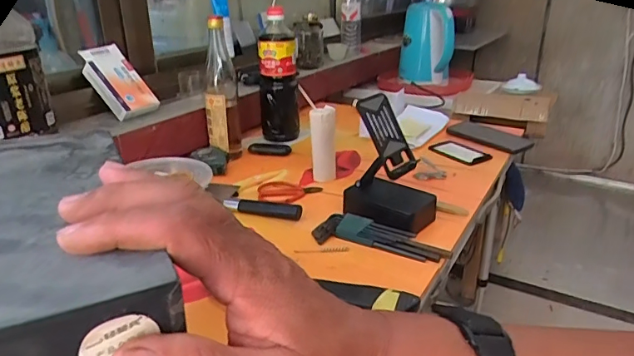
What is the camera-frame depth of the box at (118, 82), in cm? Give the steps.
Edge pixels: (89, 48), (142, 115)
Actual span across the line of sight ≈ 15.1 cm
Apparent span = √((142 - 89)² + (115 - 48)²) = 85 px
Focal length ≈ 480 px
Distance from the camera = focal length × actual span / apparent span = 480 × 15.1 / 85 = 85.3 cm
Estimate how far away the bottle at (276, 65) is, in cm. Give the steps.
Edge pixels: (275, 5), (281, 142)
Actual span across the line of sight ≈ 29.2 cm
Apparent span = √((281 - 275)² + (142 - 5)²) = 137 px
Distance from the camera = focal length × actual span / apparent span = 480 × 29.2 / 137 = 102.3 cm
